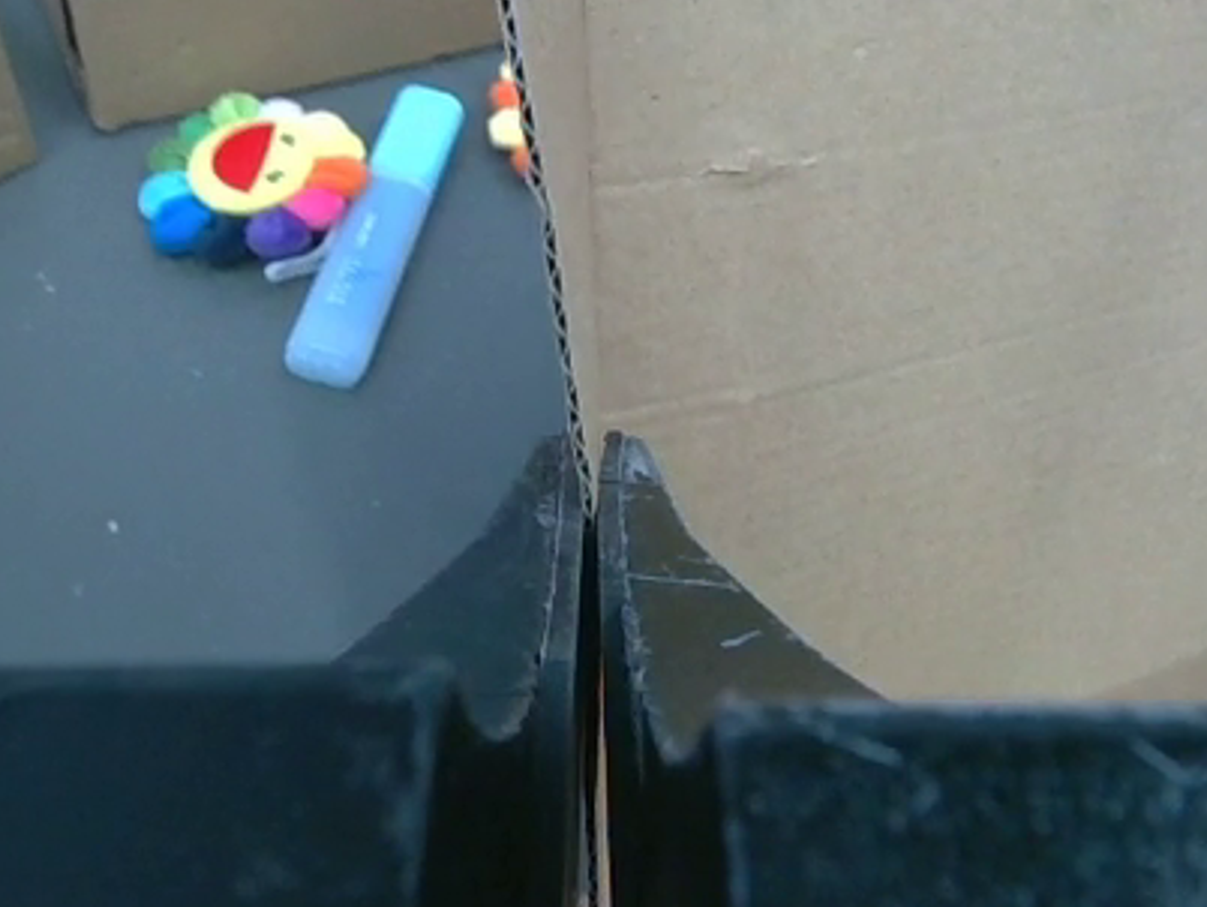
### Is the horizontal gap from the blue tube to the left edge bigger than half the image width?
no

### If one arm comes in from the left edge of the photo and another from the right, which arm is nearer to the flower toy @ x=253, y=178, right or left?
left

